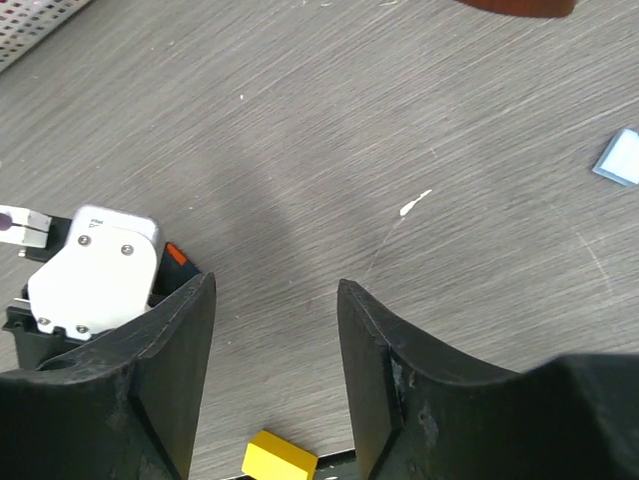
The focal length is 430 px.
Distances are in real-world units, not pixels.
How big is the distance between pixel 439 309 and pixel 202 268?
7.66 inches

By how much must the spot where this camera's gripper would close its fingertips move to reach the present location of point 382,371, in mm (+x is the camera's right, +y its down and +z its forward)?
(28, 8, -63)

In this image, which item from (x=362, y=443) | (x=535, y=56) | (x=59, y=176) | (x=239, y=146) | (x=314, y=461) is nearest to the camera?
(x=362, y=443)

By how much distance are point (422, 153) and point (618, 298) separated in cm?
14.9

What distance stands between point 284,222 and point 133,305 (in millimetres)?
158

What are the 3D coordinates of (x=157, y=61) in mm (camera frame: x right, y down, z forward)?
(-147, -161, 378)

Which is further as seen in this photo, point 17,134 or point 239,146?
point 17,134

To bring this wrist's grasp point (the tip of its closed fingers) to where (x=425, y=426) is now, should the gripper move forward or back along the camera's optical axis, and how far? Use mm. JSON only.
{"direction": "back", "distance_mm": 87}

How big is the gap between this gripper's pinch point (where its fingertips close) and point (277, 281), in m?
0.197

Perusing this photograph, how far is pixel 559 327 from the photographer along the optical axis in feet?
0.935

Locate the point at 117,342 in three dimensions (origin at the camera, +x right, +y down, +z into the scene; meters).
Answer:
(-0.042, 0.021, 0.087)

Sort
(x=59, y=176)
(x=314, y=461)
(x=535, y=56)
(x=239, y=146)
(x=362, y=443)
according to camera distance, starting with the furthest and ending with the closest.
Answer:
1. (x=59, y=176)
2. (x=239, y=146)
3. (x=314, y=461)
4. (x=535, y=56)
5. (x=362, y=443)

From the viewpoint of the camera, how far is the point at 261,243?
0.348 metres

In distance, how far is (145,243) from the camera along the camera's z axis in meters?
0.200

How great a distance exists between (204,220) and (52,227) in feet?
0.566

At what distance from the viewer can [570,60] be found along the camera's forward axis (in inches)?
11.12

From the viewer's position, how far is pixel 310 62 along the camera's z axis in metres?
0.334

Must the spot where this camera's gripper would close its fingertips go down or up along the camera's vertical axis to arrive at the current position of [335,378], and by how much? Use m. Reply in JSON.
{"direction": "down", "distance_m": 0.088}

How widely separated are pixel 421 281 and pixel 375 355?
22.8 cm

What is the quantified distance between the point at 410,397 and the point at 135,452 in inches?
1.84

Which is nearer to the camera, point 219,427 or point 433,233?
point 433,233

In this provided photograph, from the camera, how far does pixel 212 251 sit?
0.362 meters

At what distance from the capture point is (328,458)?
331 millimetres

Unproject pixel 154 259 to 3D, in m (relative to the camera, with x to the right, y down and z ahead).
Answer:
(-0.080, 0.009, 0.202)

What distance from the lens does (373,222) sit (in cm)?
32.0

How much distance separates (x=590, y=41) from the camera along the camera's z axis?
0.917ft

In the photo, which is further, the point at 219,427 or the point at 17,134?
the point at 17,134
